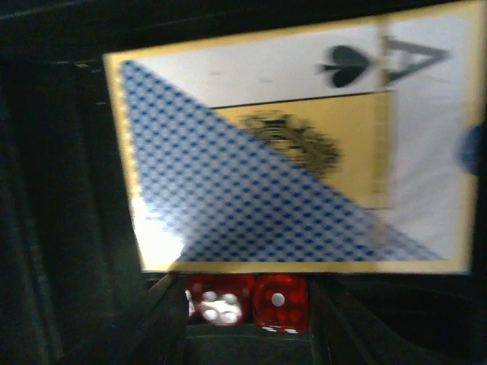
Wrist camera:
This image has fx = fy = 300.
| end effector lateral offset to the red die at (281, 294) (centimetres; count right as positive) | 1.1 |
